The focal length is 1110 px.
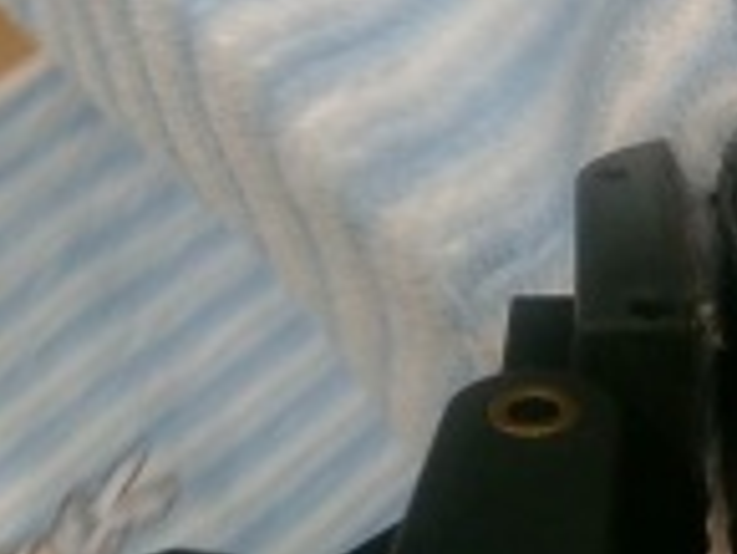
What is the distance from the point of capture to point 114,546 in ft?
0.93

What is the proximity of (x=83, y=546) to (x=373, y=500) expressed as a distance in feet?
0.22

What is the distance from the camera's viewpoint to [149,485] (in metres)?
0.29

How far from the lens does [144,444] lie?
29.3 centimetres

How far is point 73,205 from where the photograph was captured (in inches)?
12.81

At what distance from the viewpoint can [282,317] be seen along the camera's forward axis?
0.30 m

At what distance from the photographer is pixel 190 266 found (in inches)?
12.32

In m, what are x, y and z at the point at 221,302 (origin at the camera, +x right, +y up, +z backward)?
(-0.037, -0.006, -0.308)

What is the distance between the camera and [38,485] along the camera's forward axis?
292 millimetres

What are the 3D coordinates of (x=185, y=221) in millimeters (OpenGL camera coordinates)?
(-49, 16, -319)

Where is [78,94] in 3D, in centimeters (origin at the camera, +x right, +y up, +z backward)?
(-8.3, 5.4, -34.1)

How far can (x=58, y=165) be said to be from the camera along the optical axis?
13.05 inches

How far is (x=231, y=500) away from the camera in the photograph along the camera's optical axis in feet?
0.93
